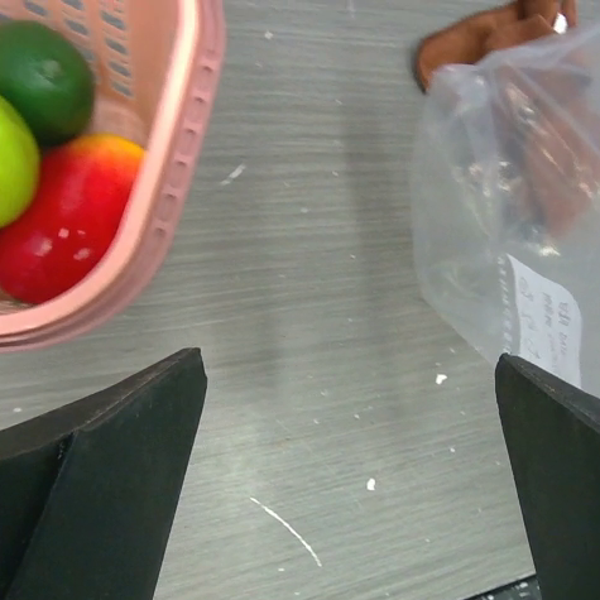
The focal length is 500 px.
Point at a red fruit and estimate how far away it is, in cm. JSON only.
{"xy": [60, 239], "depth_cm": 28.2}
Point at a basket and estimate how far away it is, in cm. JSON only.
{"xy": [156, 51], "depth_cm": 27.2}
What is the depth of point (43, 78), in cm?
26.4
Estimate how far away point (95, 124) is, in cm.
34.2
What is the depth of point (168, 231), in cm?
20.1
